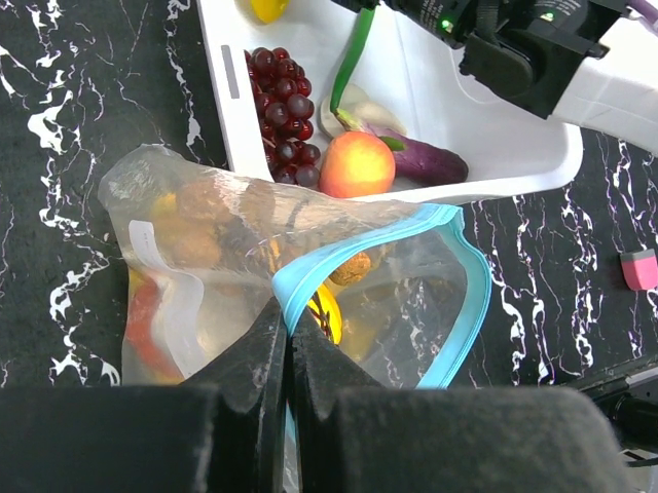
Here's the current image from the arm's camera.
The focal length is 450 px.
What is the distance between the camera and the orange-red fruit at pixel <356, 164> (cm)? 39.9 centimetres
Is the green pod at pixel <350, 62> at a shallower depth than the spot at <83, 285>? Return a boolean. False
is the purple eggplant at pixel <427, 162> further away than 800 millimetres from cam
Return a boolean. False
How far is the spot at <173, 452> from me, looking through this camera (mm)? 31 millimetres
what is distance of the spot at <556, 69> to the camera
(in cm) 30.3 centimetres
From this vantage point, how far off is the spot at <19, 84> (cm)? 35.7 centimetres
